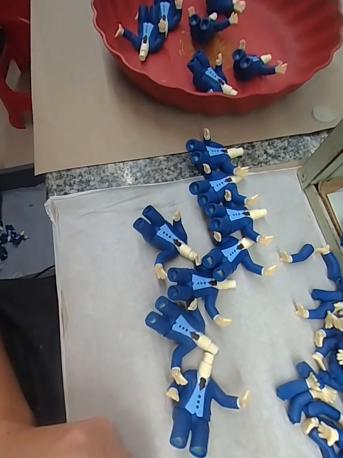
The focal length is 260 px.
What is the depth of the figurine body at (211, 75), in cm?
27.1
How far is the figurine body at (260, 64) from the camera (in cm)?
28.0
